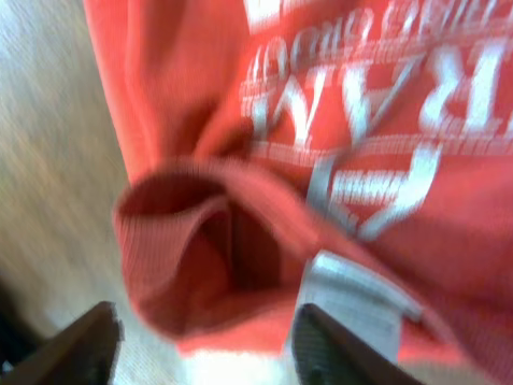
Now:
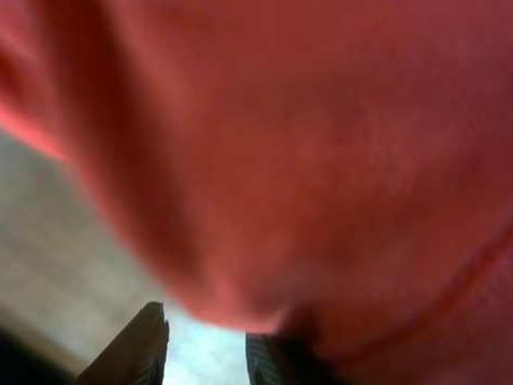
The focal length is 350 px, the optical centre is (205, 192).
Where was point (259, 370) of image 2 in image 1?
on the gripper
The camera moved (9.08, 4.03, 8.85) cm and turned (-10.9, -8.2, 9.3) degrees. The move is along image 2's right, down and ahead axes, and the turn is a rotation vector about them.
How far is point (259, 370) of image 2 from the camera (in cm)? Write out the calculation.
Match in image 1: it moves with the camera, so can't triangulate
Depth: about 7.8 cm
